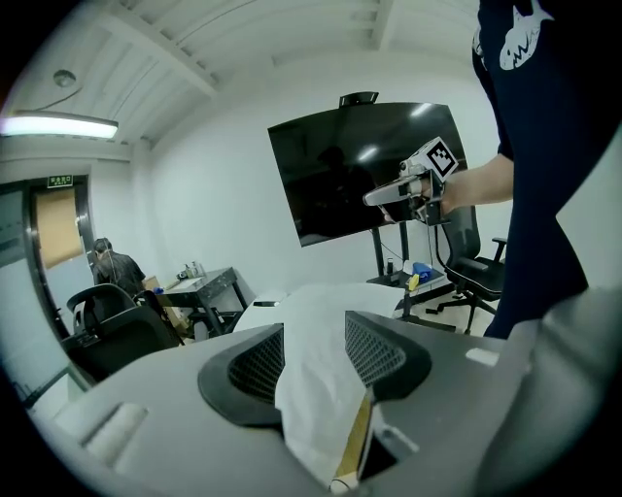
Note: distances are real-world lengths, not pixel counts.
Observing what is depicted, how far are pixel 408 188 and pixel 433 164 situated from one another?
0.214ft

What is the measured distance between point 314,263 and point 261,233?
0.548m

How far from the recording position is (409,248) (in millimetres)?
1162

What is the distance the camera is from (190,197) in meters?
1.288

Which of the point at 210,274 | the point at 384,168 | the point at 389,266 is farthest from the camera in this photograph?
the point at 210,274

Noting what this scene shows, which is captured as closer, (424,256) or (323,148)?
(323,148)

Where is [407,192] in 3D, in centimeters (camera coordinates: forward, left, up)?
(23.0, -17.2, 9.5)

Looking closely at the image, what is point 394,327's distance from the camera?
0.073 m

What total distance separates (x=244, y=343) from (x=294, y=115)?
1.536 metres

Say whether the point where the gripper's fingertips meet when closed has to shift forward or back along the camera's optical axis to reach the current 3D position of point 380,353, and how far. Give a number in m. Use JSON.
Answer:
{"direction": "back", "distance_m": 0.045}

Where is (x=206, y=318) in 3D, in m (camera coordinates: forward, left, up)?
(1.423, 1.263, -0.881)

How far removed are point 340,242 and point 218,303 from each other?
62.59 inches

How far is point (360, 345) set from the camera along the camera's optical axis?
86mm

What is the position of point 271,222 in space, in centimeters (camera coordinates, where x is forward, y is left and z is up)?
(125.6, 35.8, 19.9)

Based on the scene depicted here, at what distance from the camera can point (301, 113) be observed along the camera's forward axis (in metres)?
1.020

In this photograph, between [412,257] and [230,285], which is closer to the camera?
[412,257]

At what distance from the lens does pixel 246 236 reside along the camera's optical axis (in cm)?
131.3

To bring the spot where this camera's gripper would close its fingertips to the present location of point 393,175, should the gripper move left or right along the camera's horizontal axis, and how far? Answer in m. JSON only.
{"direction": "right", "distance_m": 0.420}

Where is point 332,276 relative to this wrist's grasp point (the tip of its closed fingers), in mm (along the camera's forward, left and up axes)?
(1202, -178, -228)

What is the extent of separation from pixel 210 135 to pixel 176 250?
142.8 cm

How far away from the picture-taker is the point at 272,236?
1.286 meters

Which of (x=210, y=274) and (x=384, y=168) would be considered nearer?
(x=384, y=168)

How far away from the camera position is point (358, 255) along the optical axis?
1244 mm

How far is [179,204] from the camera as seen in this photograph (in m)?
1.325

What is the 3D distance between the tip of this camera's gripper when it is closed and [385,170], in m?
0.817

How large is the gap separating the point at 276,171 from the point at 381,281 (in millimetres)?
1181

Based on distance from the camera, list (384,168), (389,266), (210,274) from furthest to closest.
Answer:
1. (210,274)
2. (389,266)
3. (384,168)
